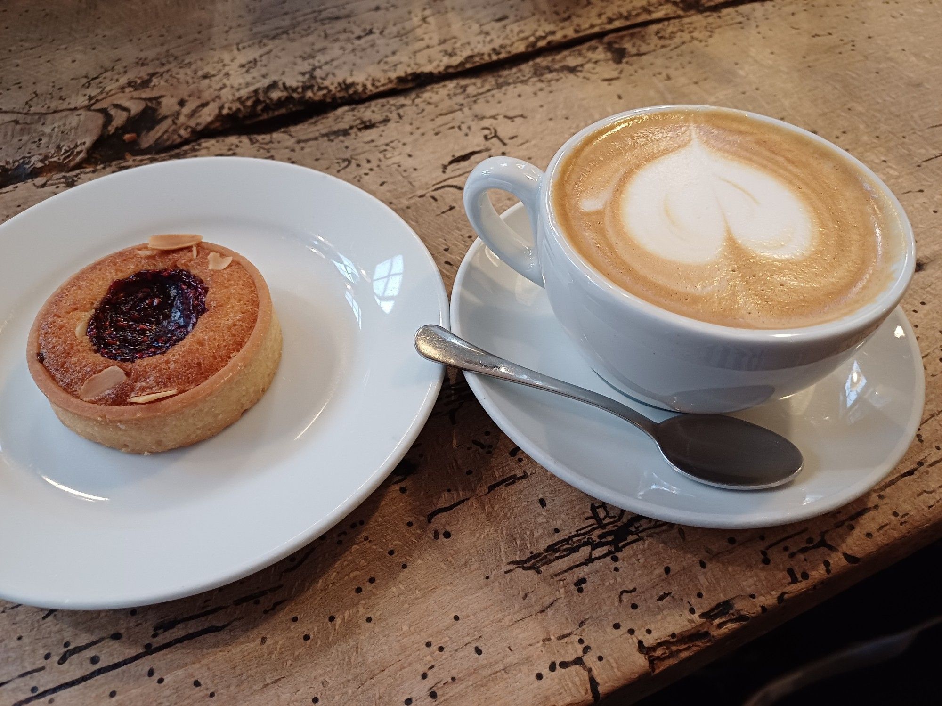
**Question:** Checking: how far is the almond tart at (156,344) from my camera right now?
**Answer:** 30.9 cm

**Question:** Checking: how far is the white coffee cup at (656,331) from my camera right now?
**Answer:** 24.4 cm

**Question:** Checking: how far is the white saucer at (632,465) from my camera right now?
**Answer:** 26.9 cm

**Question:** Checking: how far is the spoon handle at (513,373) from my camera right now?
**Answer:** 28.3 cm

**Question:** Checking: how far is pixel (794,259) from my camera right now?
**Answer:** 26.4 cm

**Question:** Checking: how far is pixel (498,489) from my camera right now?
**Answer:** 28.7 cm

